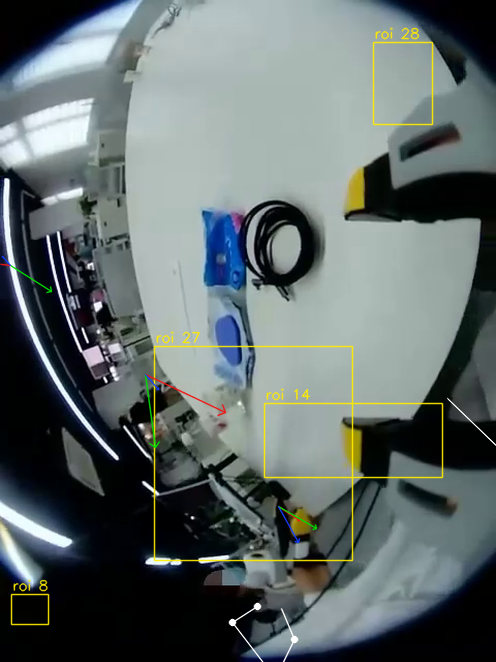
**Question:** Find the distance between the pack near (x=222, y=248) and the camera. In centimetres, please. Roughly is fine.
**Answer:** approximately 35 cm

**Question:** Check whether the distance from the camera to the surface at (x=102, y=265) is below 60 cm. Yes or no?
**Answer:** no

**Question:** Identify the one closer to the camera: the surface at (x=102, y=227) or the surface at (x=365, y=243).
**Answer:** the surface at (x=365, y=243)

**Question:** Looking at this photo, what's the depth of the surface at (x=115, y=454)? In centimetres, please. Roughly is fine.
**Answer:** approximately 366 cm

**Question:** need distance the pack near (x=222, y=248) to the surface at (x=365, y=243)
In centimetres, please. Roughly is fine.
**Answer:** approximately 23 cm

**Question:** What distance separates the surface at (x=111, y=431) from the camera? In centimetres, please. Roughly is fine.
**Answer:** approximately 407 cm

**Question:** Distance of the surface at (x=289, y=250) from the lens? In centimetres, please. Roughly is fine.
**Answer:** approximately 26 cm

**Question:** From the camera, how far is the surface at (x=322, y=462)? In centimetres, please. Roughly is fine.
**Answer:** approximately 36 cm

